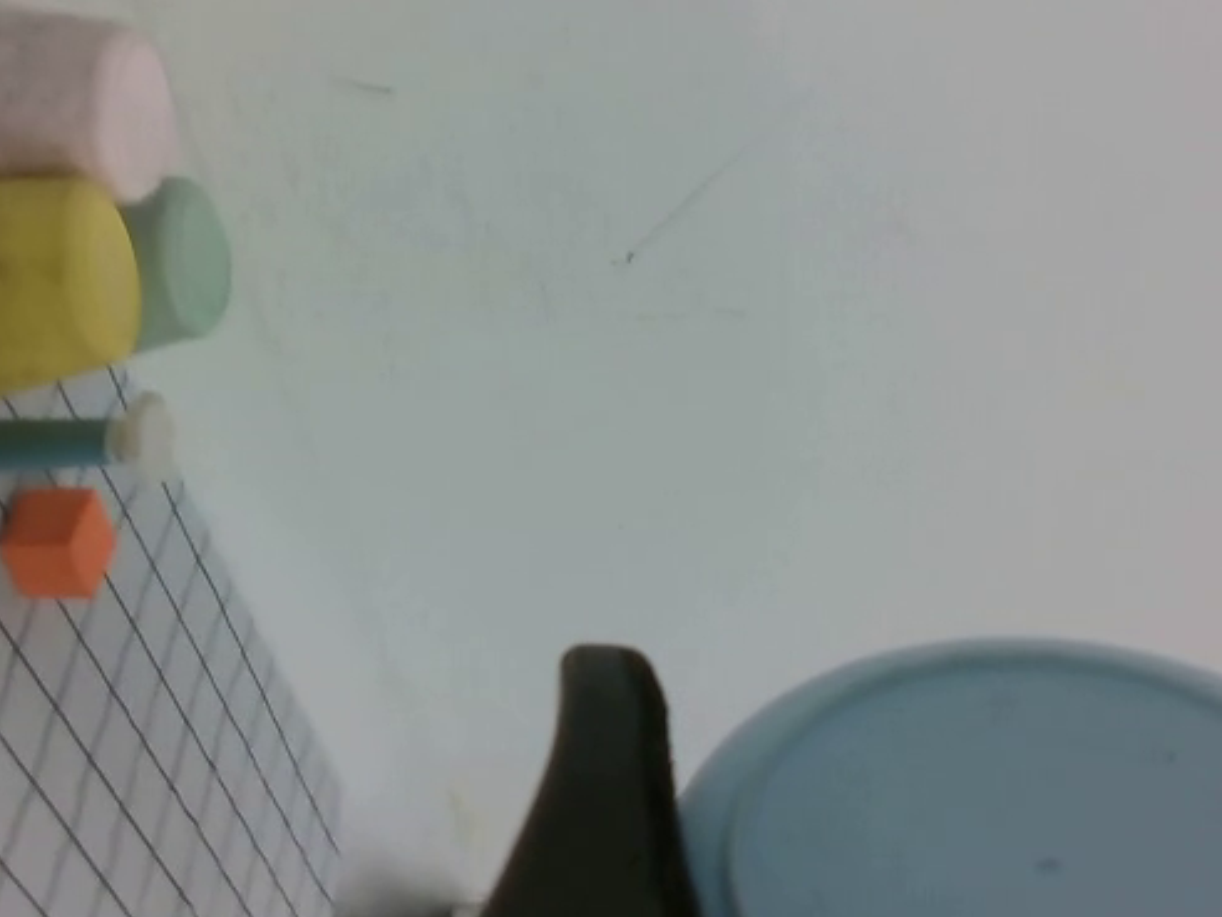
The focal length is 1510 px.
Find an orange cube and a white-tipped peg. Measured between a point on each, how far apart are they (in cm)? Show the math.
Orange cube: pixel (55, 542), depth ≈ 72.0 cm
White-tipped peg: pixel (1, 436), depth ≈ 56.1 cm
Offset in the image plane ≈ 6.1 cm
Depth offset = 72.0 − 56.1 = 15.9 cm
Distance = √(offset in the image plane² + depth offset²) = √(6.1² + 15.9²) = 17.0 cm
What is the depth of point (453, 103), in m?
0.725
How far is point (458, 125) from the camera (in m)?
0.732
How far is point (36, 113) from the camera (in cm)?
52.4
